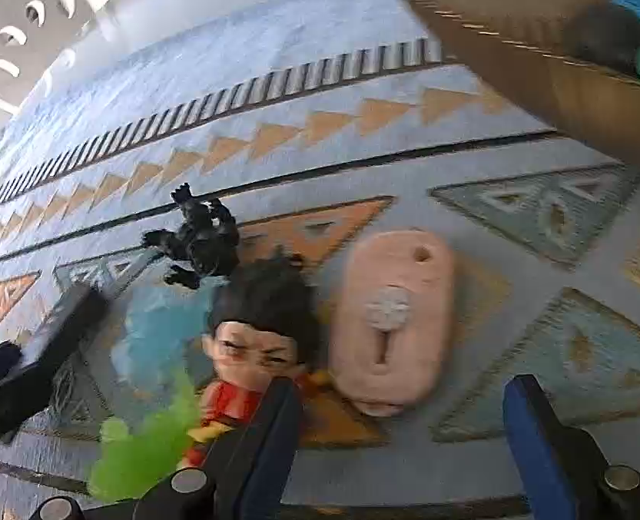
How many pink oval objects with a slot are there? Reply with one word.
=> One
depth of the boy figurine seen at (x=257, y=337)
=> 128mm.
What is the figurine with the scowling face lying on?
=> It is lying on a cloth patterned with triangles and stripes.
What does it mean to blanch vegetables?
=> Boil briefly, then chill in ice water.
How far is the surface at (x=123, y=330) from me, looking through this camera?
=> 186mm.
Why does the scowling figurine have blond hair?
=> Its hair is black, not blond.
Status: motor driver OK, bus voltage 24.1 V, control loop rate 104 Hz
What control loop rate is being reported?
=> The control loop rate is 104 Hz.
